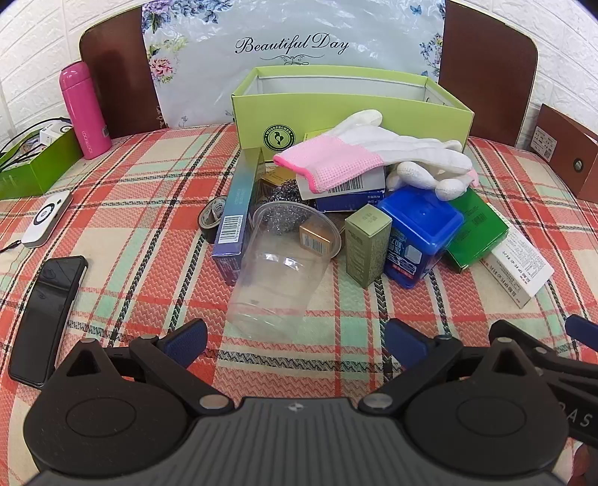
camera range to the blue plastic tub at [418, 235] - 167 millimeters.
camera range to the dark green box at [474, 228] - 201 millimeters.
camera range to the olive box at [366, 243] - 167 millimeters.
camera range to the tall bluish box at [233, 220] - 205 millimeters.
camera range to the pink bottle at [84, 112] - 341 millimeters.
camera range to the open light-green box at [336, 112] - 263 millimeters.
